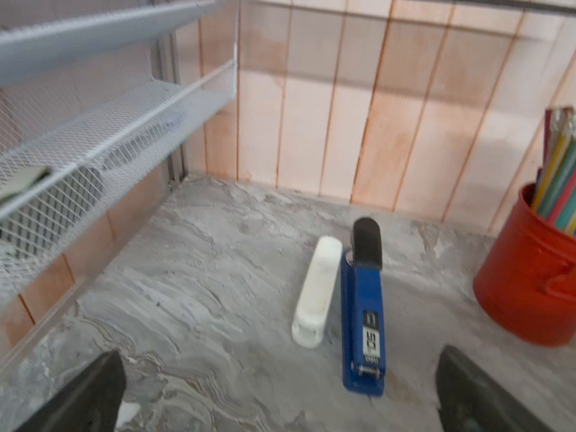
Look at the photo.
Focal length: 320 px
With the gripper as reference, the blue stapler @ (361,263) sits to the right.
Measured at the fingertips, my distance to the red pencil cup is 28.3 cm.
In camera coordinates, the blue stapler has a depth of 29.6 cm.
